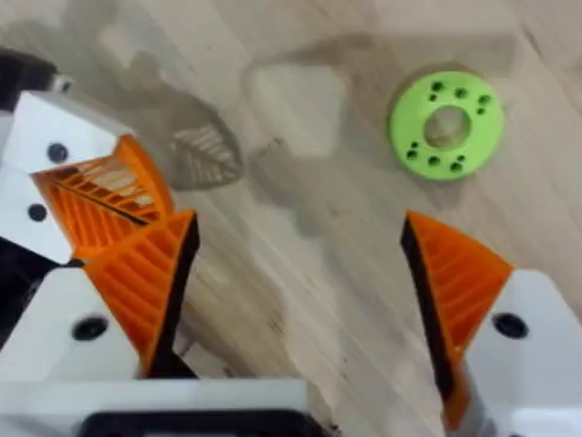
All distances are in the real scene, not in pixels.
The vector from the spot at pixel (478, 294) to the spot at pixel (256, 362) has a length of 0.381 m.
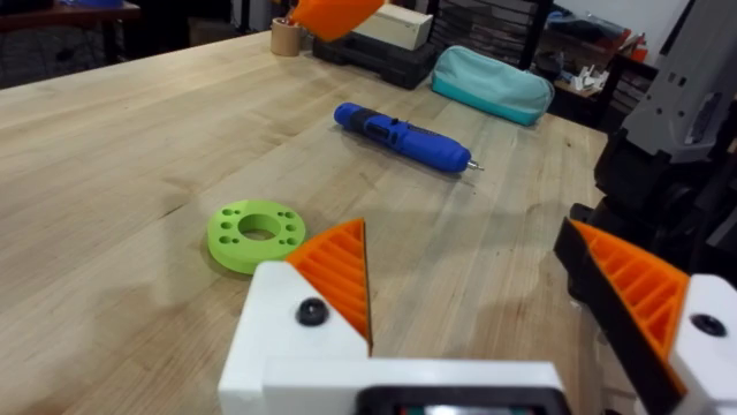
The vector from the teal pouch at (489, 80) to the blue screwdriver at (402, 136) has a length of 0.338 m.
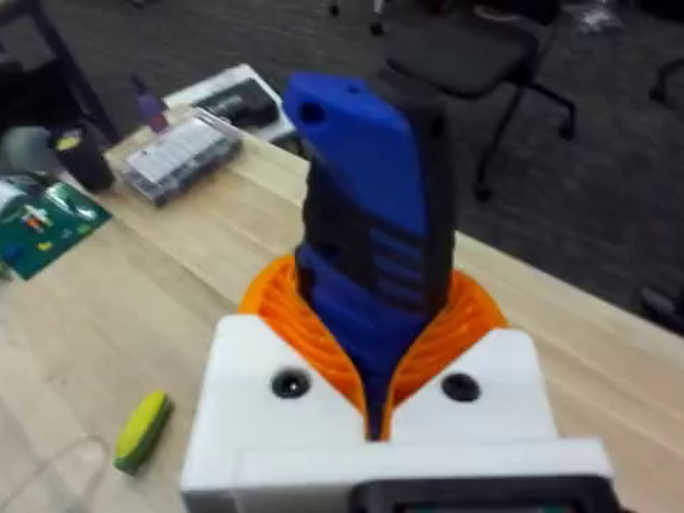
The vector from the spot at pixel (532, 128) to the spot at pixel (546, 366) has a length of 1.791 m.
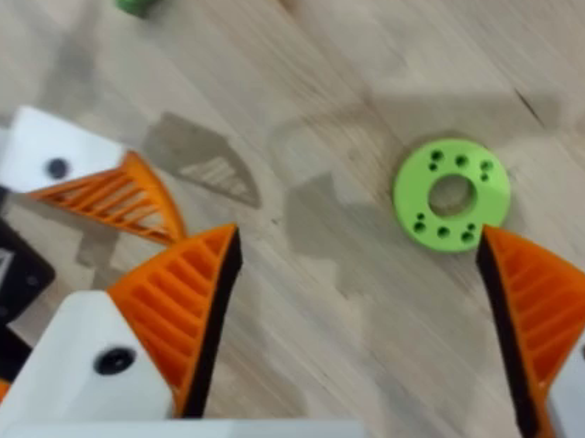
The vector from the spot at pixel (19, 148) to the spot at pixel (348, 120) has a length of 0.229 m.
